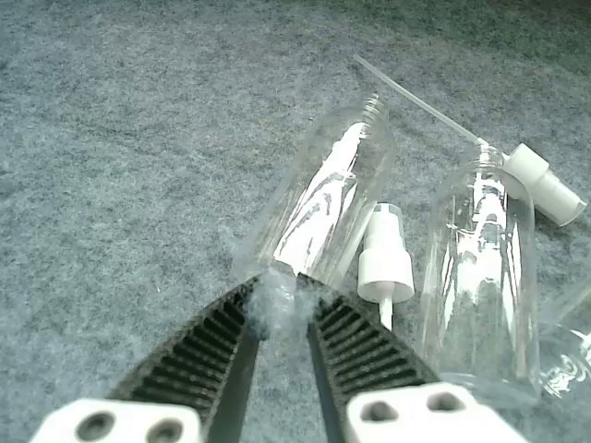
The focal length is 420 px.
The z-distance from the camera to the surface at x=578, y=38 is twenty-eight centimetres.
The range from the camera to the surface at x=72, y=364 is seventeen centimetres.
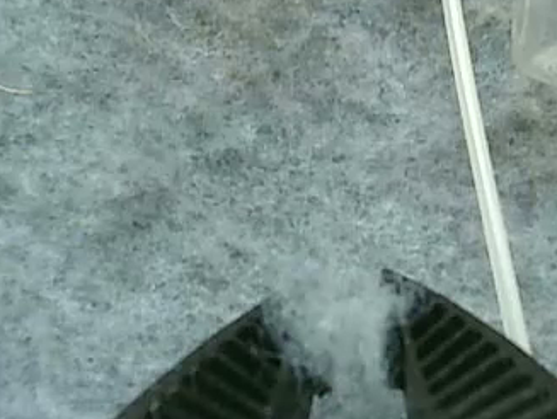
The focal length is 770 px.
The z-distance from the camera to the surface at x=418, y=7 is fourteen centimetres.
The range from the camera to the surface at x=333, y=336 is twelve centimetres.
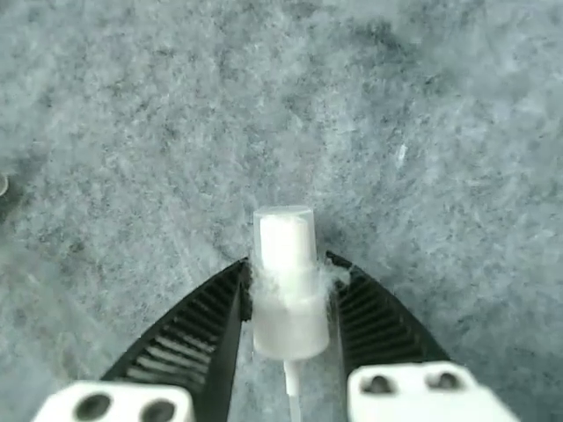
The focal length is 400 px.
The z-distance from the camera to the surface at x=549, y=294 is thirteen centimetres.
The range from the camera to the surface at x=118, y=391 is seven centimetres.
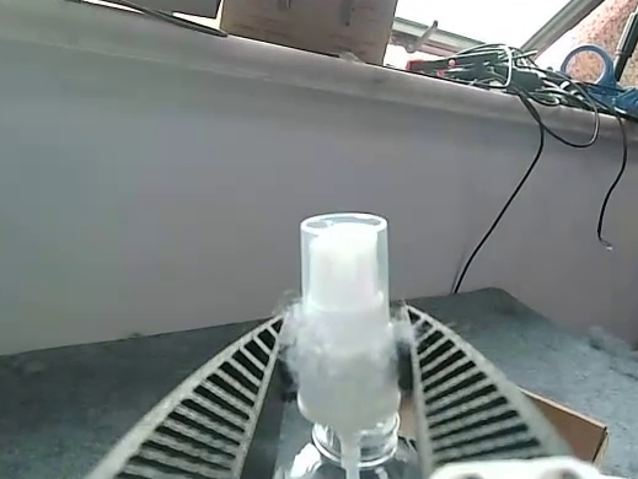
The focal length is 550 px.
The z-distance from the camera to the surface at x=569, y=369 is fifty-eight centimetres.
The range from the camera to the surface at x=379, y=405 is twelve centimetres.
